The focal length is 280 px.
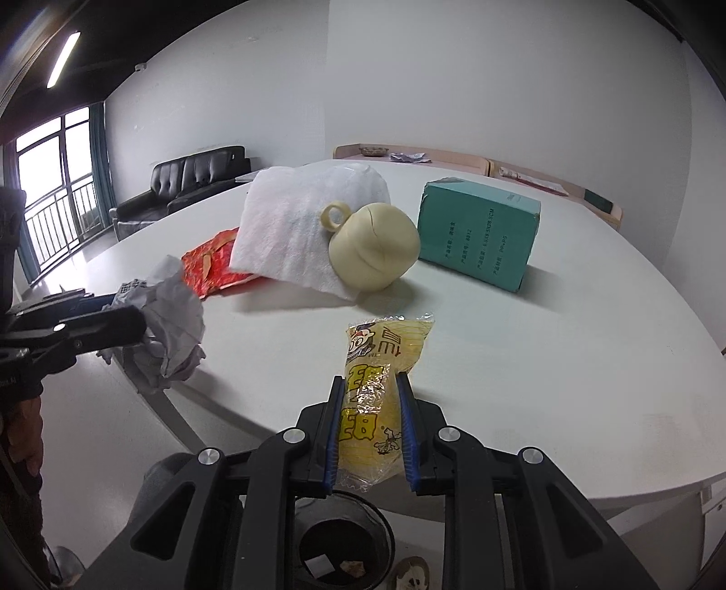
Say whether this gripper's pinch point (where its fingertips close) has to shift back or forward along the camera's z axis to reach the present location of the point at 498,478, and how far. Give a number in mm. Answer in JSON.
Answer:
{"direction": "back", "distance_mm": 74}

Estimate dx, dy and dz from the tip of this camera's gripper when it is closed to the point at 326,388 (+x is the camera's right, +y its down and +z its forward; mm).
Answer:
(-21, 3, 13)

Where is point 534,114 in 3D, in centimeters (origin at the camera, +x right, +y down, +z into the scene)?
(95.7, -112.4, 106.8)

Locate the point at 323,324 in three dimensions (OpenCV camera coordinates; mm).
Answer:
(-27, 8, 185)

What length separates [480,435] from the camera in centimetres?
11.9

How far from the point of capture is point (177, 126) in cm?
191.5

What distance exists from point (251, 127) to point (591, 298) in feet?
7.88

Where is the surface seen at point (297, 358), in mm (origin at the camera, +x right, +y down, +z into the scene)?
(-40, 27, 159)

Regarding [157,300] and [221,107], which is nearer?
[157,300]

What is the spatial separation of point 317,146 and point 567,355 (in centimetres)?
199.3

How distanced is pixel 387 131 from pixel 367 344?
172.4 centimetres

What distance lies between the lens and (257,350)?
0.535 feet

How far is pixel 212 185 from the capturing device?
1719 millimetres

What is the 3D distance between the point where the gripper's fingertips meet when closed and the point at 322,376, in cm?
3.1

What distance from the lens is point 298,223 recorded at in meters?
0.21

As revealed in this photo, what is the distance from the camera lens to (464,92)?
1.15 meters

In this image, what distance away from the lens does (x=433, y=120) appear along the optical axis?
1.31m

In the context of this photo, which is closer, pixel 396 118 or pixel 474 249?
pixel 474 249

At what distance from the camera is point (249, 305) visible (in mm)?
201

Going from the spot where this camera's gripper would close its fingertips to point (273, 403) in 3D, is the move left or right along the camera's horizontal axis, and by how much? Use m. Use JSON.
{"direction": "left", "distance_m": 0.048}

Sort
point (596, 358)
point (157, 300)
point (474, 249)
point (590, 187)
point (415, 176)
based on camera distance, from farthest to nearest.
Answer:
1. point (590, 187)
2. point (415, 176)
3. point (474, 249)
4. point (596, 358)
5. point (157, 300)

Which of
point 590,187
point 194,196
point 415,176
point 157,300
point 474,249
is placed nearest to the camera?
point 157,300

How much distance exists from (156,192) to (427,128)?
2676mm

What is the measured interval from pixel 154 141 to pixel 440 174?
11.005 ft

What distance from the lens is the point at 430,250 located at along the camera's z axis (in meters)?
0.26

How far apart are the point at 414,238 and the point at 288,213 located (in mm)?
105

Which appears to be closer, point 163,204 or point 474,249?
point 474,249
